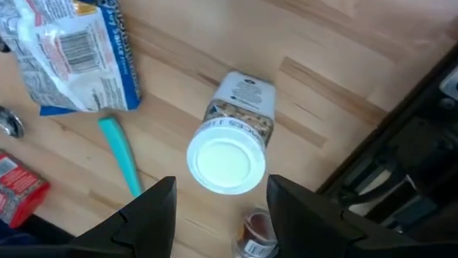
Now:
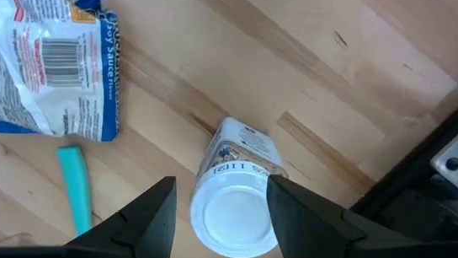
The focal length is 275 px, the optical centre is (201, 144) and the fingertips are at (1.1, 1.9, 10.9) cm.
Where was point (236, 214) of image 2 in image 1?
[222, 160]
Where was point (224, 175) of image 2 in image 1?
[207, 131]
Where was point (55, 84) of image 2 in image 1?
[78, 71]
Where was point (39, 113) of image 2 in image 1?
[73, 96]
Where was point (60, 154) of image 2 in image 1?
[101, 125]
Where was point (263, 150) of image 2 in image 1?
[254, 101]
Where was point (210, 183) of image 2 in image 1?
[198, 138]
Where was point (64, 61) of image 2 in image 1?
[80, 50]
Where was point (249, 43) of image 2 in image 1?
out of view
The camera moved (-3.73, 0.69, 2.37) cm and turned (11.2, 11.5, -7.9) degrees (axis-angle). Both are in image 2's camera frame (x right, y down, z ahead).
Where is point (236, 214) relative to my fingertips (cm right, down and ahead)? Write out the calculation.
In image 1: (222, 160)
Lens distortion: small
Corrected for the turn = (222, 160) rotated by (-11.2, -11.5, 7.9) degrees = (160, 215)
Disparity in x = 160 - 236 = -76 px
Pixels from centre = 160 - 201 = -41 px
Depth = (focal length * move right - pixels from centre * move ahead) / disparity = (275 * (-3.73) - (-41) * 2.37) / (-76) = (-1025.75 - (-97.17)) / (-76) = -928.58 / (-76) = 12.2 cm
Right of the camera = (x - centre x) * depth / focal length = (236 - 201) * 12.2 / 275 = 1.6 cm
Down from the camera = (y - centre y) * depth / focal length = (214 - 144) * 12.2 / 275 = 3.1 cm
Offset = (right, down, depth) - fingertips = (1.6, 3.1, 12.2) - (1.1, 1.9, 10.9) = (0.5, 1.2, 1.3) cm
Between the fingers? maybe
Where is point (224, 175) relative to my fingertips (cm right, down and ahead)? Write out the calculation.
In image 1: (207, 131)
Lens distortion: small
Corrected for the turn = (207, 131) rotated by (-11.2, -11.5, 7.9) degrees = (149, 182)
Disparity in x = 149 - 224 = -75 px
Pixels from centre = 149 - 201 = -52 px
Depth = (focal length * move right - pixels from centre * move ahead) / disparity = (275 * (-3.73) - (-52) * 2.37) / (-75) = (-1025.75 - (-123.24)) / (-75) = -902.51 / (-75) = 12.0 cm
Right of the camera = (x - centre x) * depth / focal length = (224 - 201) * 12.0 / 275 = 1.0 cm
Down from the camera = (y - centre y) * depth / focal length = (175 - 144) * 12.0 / 275 = 1.4 cm
Offset = (right, down, depth) - fingertips = (1.0, 1.4, 12.0) - (1.1, 1.9, 10.9) = (-0.1, -0.5, 1.1) cm
Between the fingers? maybe
